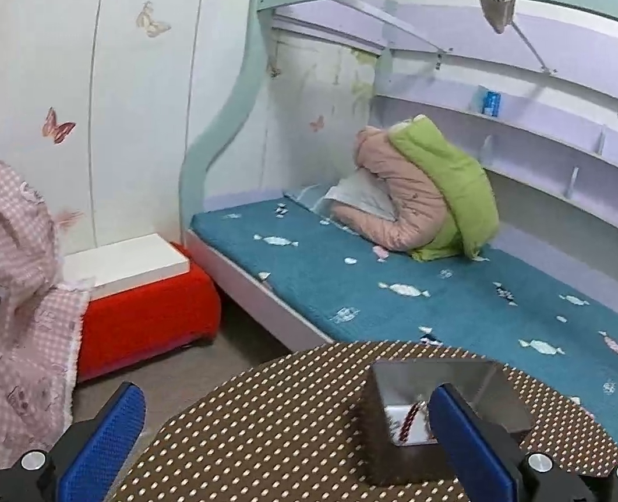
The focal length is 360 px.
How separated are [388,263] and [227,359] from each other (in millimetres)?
718

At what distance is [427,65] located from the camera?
1.707 metres

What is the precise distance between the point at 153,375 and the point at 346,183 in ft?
3.660

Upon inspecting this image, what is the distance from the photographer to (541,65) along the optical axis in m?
1.240

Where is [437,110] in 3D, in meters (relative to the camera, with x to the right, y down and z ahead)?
(0.675, -0.748, 1.697)

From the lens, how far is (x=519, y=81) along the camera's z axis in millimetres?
1382

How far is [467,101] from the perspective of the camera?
1584mm

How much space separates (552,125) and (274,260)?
1.403m

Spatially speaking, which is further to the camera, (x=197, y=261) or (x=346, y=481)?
(x=197, y=261)

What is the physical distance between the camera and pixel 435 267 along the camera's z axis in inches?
52.44

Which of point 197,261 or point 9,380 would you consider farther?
point 197,261

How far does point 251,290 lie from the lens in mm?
1144

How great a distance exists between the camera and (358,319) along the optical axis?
3.167ft

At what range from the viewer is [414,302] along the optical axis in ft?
3.551

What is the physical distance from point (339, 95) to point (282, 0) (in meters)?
0.715

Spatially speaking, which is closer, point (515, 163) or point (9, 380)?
point (9, 380)

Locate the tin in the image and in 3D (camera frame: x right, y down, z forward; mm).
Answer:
[392,458], at (65, 153, 230)

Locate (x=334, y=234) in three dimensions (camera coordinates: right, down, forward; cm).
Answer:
(10.7, -7.0, 148.6)
